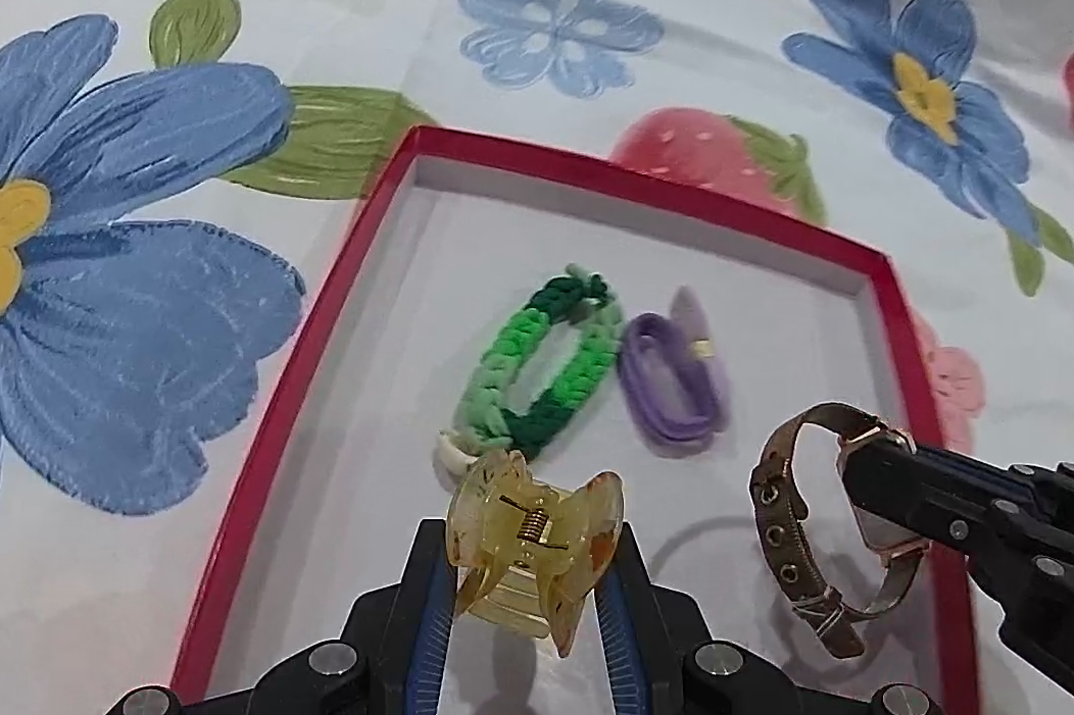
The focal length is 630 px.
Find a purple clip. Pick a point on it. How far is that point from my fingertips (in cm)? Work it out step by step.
Where the fingertips would meet: at (522, 546), depth ≈ 13.1 cm
Purple clip: at (674, 385), depth ≈ 20.2 cm
Forward = object depth - fingertip depth = 20.2 - 13.1 = 7.1 cm
Right of the fingertips ≈ 5.0 cm
Down from the fingertips ≈ -3.4 cm
Straight-line distance = √(forward² + right² + down²) = √(7.1² + 5.0² + (-3.4)²) = 9.3 cm
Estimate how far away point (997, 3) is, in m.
0.37
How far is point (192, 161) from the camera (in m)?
0.20
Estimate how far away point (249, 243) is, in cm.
19.5
